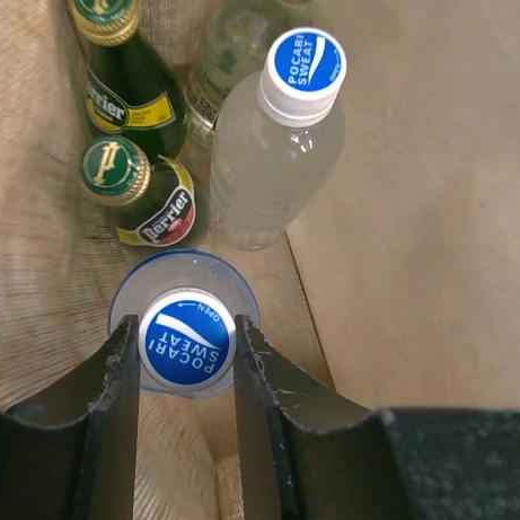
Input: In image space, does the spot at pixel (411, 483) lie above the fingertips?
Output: no
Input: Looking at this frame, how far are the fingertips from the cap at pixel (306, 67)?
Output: 103 mm
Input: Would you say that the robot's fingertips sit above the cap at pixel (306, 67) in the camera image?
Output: no
